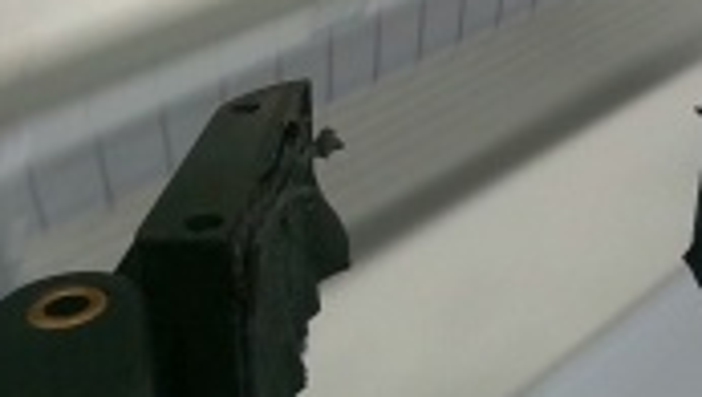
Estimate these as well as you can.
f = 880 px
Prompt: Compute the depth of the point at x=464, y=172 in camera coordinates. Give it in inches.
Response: 13.8

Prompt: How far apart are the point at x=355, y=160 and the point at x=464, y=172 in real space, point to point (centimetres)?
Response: 4.4

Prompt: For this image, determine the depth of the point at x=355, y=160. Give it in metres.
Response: 0.355

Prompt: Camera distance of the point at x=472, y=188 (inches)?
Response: 13.6

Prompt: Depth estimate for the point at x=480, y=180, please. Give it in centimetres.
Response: 34.8

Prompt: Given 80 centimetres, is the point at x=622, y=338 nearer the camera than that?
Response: yes

